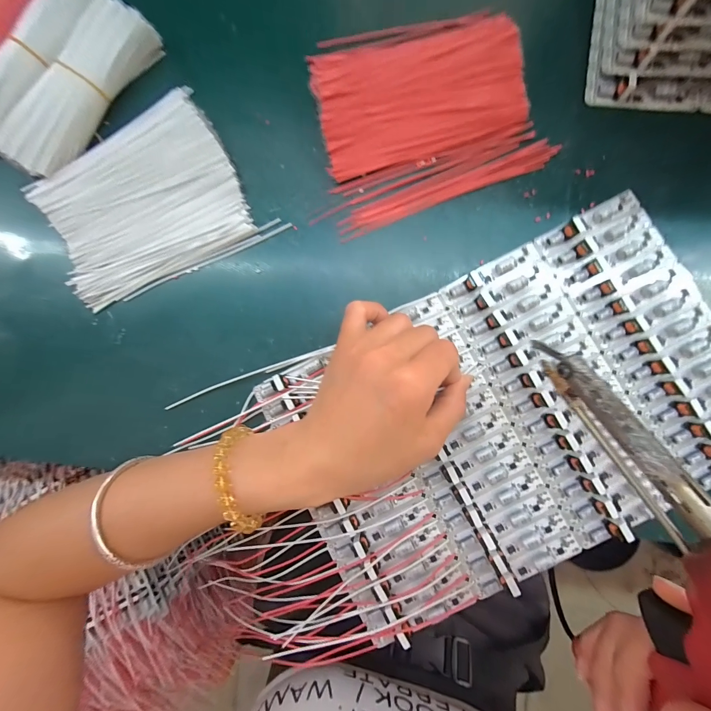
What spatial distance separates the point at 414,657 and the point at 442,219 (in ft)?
1.211

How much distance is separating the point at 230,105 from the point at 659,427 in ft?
1.317

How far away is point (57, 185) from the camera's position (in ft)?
0.848

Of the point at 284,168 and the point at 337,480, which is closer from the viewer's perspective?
the point at 337,480

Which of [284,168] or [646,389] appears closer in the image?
[646,389]

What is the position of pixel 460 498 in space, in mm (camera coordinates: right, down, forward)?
(67, 92, 210)

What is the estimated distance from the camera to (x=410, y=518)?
0.222m

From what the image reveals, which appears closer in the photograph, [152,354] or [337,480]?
[337,480]

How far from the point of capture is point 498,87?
0.764 ft

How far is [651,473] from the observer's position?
13.7cm

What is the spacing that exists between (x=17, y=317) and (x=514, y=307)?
0.386 metres

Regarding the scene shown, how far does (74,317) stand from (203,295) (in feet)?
0.361

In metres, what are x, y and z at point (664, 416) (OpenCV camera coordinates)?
(0.199, 0.039, 0.210)

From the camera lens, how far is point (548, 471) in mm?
217

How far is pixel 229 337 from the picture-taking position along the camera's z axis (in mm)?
250

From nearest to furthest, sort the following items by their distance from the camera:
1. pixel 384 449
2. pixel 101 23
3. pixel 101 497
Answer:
pixel 384 449, pixel 101 497, pixel 101 23

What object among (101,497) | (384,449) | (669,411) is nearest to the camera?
(384,449)

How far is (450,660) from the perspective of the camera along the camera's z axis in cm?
29.4

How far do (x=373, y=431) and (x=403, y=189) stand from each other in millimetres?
185

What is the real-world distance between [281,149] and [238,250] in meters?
0.088

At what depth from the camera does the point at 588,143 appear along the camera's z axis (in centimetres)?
23.7

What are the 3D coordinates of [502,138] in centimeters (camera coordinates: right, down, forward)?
(10.7, -15.8, 23.7)

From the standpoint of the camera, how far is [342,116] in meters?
0.239
